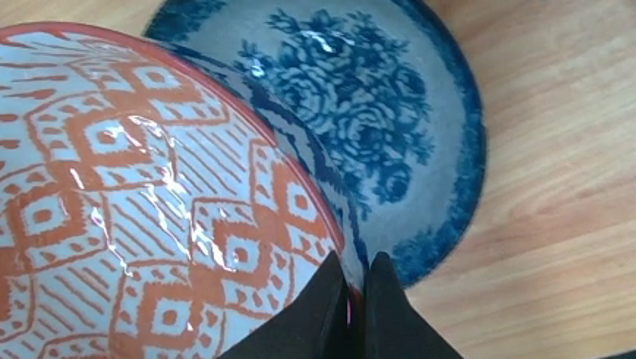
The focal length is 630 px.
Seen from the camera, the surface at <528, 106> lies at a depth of 9.0 in.
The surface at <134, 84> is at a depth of 6.4 in.
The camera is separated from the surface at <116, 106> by 6.7 in.
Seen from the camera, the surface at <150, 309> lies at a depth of 7.4 in.
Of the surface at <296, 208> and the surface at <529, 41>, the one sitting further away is the surface at <529, 41>.
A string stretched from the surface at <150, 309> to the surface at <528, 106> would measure 5.9 in.
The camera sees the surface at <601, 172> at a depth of 9.1 in.
